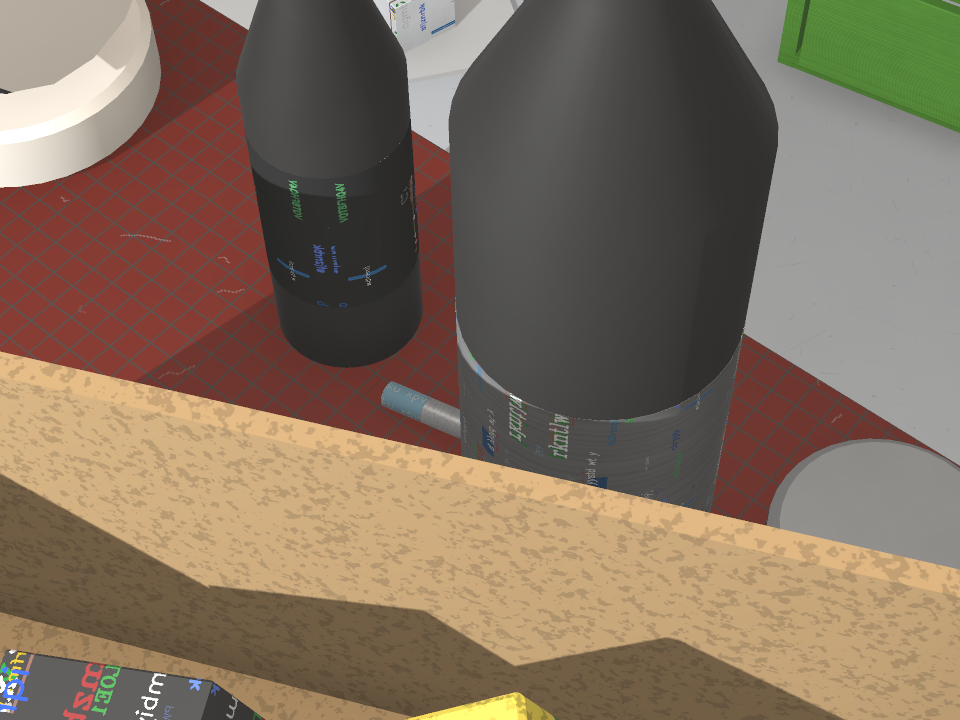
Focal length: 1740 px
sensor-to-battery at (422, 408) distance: 68.1 centimeters
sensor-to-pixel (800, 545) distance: 46.1 centimeters
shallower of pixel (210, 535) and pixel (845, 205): pixel (210, 535)
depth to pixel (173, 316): 72.1 centimeters
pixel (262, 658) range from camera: 60.8 centimeters
